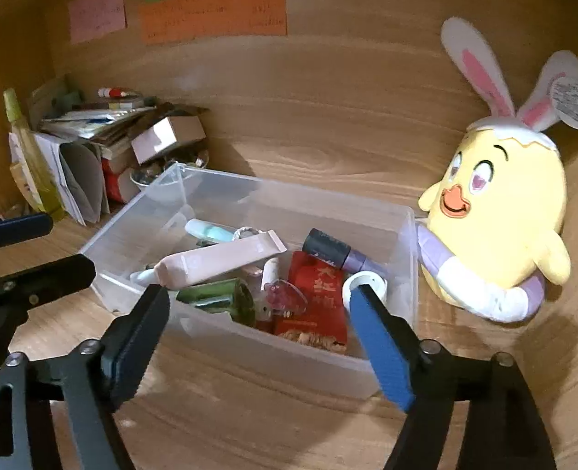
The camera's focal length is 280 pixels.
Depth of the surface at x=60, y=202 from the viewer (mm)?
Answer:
~336 millimeters
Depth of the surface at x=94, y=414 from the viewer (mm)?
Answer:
~45 millimeters
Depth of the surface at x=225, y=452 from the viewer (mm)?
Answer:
~157 millimeters
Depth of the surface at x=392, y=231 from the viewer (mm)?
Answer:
~277 millimeters
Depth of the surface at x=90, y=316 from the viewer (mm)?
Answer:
~229 millimeters
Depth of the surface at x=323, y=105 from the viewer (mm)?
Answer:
~303 millimeters
